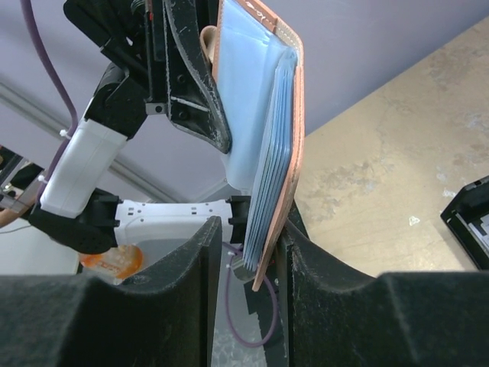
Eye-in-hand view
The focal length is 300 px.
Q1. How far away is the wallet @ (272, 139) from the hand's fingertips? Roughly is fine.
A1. 6 cm

